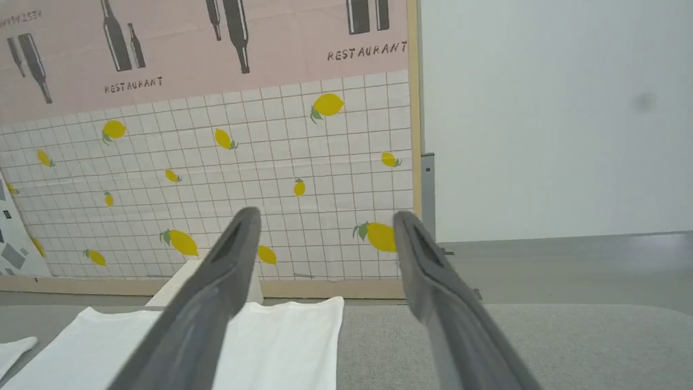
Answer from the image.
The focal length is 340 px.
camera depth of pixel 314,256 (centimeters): 95.5
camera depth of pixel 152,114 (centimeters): 84.2
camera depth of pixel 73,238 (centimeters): 103.1
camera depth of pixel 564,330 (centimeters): 37.2
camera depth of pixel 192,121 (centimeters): 84.0
